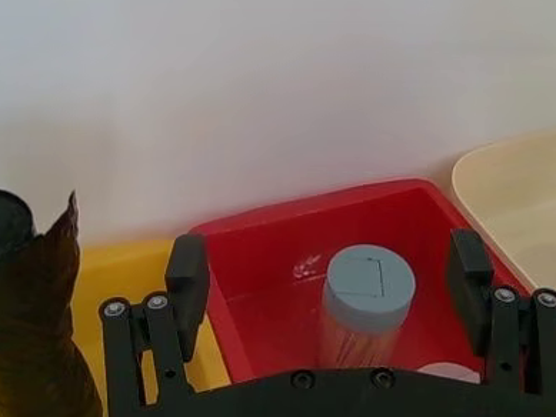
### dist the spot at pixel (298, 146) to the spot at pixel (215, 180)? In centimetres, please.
Roughly 5.7 cm.

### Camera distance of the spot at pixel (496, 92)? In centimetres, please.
Maybe 39.4 cm.

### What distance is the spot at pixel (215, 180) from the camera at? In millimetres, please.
Approximately 358 mm.

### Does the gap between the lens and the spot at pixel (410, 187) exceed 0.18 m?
yes

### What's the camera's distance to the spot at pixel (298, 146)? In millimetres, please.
I'd estimate 364 mm.

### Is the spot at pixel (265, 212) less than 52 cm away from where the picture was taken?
yes

